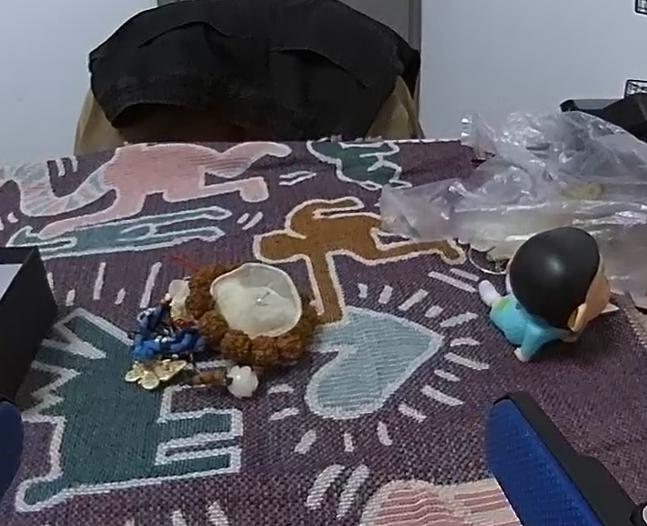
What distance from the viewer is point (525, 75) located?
3.981 ft

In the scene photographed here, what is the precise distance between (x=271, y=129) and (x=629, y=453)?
24.95 inches

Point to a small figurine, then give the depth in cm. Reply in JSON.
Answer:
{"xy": [545, 292], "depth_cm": 31.1}

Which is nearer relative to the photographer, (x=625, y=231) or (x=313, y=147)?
(x=625, y=231)

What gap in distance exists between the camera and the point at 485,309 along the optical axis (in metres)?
0.398

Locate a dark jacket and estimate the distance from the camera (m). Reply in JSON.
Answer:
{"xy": [253, 65], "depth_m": 0.773}

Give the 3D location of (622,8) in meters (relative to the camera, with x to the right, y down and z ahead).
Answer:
(0.557, -0.445, 0.821)

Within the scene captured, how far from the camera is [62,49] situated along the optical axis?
1573 millimetres

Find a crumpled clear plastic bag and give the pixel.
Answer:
[557,182]

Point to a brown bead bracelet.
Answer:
(257, 346)

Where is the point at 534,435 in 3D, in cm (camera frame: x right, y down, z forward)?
(4.0, 3.2, 9.5)

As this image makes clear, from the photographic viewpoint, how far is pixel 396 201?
45.1 centimetres

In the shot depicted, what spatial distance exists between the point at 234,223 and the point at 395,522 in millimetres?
326

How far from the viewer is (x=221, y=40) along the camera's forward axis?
765 millimetres

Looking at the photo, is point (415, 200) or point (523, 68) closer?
point (415, 200)

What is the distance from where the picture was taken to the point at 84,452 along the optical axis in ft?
0.916

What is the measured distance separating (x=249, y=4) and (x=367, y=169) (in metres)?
0.401

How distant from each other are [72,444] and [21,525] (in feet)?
0.202

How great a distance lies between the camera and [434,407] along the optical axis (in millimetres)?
315

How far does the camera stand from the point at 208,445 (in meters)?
0.291

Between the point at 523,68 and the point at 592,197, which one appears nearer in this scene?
the point at 592,197
